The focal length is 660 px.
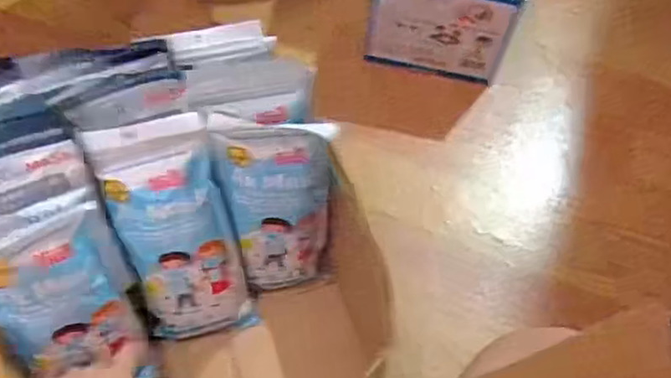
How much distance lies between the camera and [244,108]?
56.2cm

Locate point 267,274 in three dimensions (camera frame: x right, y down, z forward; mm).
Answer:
(-66, 82, 640)

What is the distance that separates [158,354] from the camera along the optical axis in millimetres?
622

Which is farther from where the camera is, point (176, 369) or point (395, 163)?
point (395, 163)

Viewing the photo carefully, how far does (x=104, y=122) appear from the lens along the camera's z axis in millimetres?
556

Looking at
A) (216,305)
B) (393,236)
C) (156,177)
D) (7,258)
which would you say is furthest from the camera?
(393,236)

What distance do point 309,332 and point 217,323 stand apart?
8.9cm

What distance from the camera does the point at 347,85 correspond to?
2.947ft

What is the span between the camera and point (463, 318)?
0.663 m

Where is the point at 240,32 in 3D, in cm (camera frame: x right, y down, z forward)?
(-8.0, -13.2, 56.0)

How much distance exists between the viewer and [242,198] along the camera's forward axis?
1.893ft

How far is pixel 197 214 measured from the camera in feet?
1.840

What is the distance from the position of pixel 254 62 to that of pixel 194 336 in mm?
266

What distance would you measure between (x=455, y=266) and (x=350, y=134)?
0.197m

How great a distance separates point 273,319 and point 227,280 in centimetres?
6.9

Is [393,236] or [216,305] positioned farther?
[393,236]

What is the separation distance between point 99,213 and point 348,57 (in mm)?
447

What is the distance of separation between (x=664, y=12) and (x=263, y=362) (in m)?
0.762

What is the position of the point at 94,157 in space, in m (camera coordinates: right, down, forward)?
(-0.189, -0.025, 0.522)

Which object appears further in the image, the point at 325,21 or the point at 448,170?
the point at 325,21

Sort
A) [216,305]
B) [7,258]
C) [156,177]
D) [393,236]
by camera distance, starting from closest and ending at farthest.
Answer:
[7,258] < [156,177] < [216,305] < [393,236]

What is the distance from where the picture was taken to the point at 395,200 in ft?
2.429

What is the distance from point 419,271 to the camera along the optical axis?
698 millimetres
